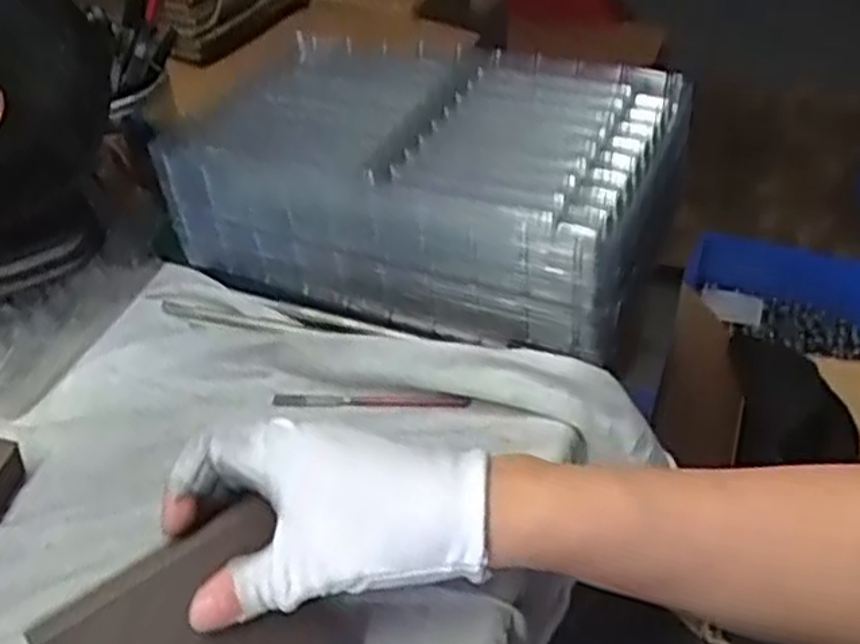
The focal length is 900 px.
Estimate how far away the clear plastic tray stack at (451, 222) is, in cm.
57.6
